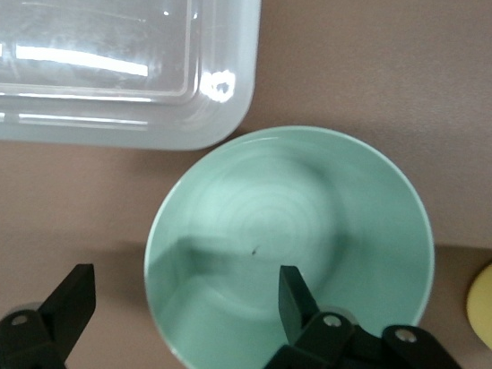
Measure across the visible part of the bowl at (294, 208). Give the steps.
Real size: about 12.1 cm
Edge pixels: (144, 281), (422, 204)
Apparent size = sqrt((422 - 144)^2 + (281 - 204)^2) = 288 px
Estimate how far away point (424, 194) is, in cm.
19.0
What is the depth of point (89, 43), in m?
0.170
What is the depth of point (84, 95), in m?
0.173
